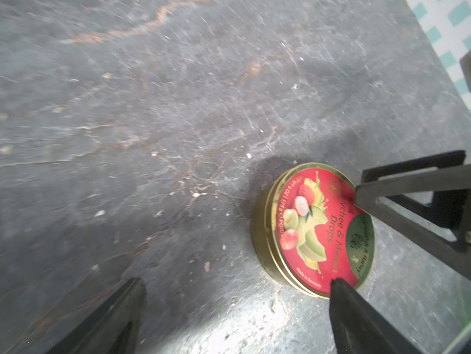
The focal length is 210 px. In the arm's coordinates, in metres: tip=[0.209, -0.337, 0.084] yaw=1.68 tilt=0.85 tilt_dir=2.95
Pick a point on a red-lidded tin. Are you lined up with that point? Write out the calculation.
Red-lidded tin: at (312, 232)
Where the gripper would land if it went straight down: (201, 275)
Error right in the picture ≈ 0.077 m
Error up in the picture ≈ 0.029 m
Picture right, in the arm's axes = (cos(yaw), sin(yaw)) = (cos(1.68), sin(1.68)) = (-0.109, 0.994)
Picture up, in the arm's axes = (-sin(yaw), cos(yaw)) = (-0.994, -0.109)
Move = error right × picture right + error up × picture up = 0.077 × (-0.109, 0.994) + 0.029 × (-0.994, -0.109) = (-0.037, 0.073) m
Target = tip + move = (0.209, -0.337) + (-0.037, 0.073) = (0.172, -0.264) m
Distance to move = √((-0.037)² + 0.073²) = 0.082 m
Lined up (within 0.02 m)? 0.082 ≥ 0.02, so no
